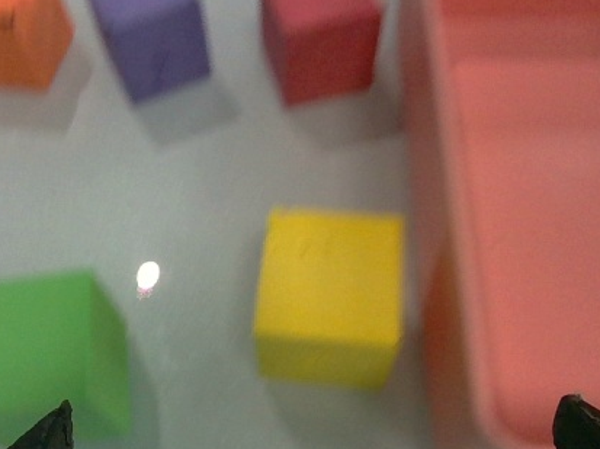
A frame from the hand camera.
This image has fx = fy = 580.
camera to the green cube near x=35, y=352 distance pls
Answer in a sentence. It's roughly 238mm from the lens.
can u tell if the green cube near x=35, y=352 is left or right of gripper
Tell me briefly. left
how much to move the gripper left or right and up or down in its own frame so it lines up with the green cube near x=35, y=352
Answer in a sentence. It's 94mm left and 73mm down in the gripper's frame.
